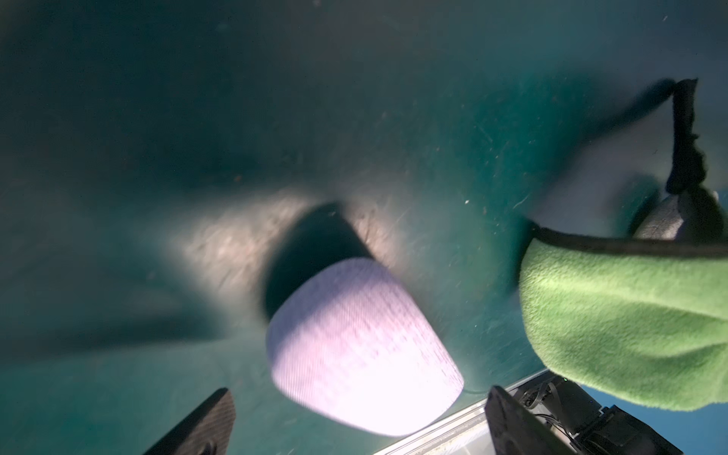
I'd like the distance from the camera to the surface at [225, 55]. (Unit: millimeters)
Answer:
approximately 64 millimeters
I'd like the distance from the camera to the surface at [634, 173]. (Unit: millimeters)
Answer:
approximately 185 millimeters
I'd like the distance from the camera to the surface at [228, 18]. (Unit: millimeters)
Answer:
approximately 61 millimeters
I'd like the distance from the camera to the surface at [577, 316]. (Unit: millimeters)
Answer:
approximately 166 millimeters
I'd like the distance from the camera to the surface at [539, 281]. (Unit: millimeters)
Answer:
approximately 167 millimeters
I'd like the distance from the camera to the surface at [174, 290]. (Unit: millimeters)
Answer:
approximately 89 millimeters
